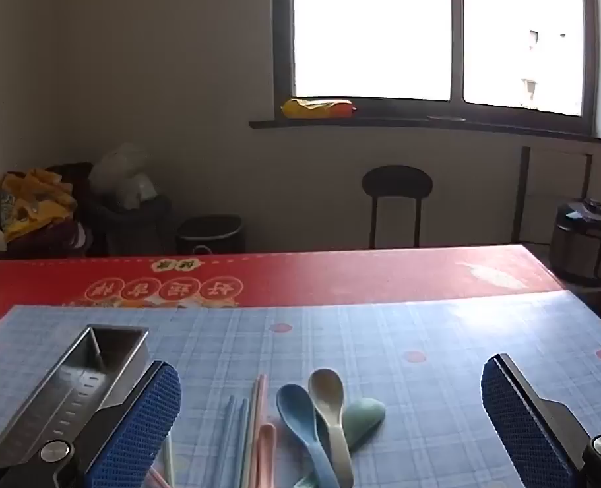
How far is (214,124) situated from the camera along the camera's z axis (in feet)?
4.520

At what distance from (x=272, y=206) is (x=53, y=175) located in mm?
773

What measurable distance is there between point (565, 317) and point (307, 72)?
4.147 feet

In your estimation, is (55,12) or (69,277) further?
(55,12)

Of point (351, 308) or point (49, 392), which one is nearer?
point (49, 392)

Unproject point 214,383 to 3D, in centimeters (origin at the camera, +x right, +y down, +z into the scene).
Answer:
(-9.9, 15.6, 43.6)

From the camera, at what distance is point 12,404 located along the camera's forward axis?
37.7 centimetres

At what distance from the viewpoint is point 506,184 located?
144.1 centimetres

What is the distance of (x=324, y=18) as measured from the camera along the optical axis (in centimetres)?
137.4

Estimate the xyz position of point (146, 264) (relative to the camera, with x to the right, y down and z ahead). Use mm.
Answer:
(-301, 39, 757)

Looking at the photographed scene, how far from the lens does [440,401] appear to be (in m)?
0.388

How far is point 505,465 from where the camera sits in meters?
0.295

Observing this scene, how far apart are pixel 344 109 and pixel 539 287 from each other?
0.942 metres

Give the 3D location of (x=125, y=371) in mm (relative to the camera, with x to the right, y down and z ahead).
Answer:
(-192, 137, 401)

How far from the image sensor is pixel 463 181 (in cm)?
144.0

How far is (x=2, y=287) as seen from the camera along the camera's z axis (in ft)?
2.202

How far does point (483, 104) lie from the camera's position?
1.446 meters

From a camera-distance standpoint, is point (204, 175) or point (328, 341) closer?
point (328, 341)

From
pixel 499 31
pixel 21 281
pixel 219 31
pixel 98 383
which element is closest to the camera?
pixel 98 383

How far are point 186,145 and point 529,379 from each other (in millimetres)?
1309

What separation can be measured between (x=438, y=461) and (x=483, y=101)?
1.527 meters

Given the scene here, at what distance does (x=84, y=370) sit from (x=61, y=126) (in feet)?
4.169

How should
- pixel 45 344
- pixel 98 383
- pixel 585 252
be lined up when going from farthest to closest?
1. pixel 585 252
2. pixel 45 344
3. pixel 98 383
